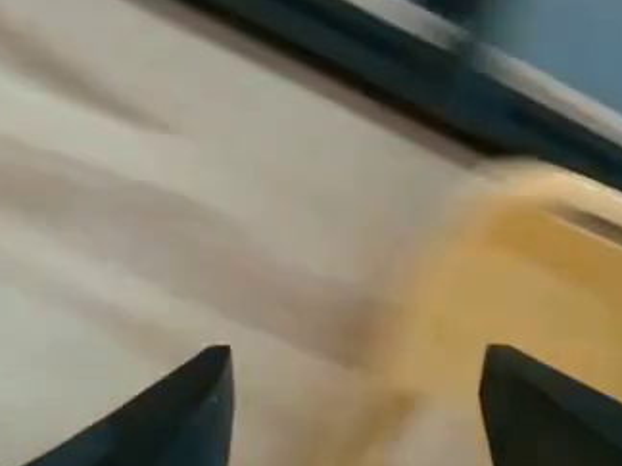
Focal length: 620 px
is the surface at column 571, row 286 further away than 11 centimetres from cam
Yes
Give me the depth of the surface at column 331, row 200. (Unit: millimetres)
The depth is 226 millimetres.
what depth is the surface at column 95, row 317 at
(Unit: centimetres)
It's roughly 20.3 centimetres from the lens.
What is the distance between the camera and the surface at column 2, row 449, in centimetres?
Somewhere near 19.0 centimetres.
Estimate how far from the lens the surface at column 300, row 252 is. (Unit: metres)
Depth: 0.220 metres.
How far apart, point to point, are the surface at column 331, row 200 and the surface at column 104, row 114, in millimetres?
84 millimetres or so.
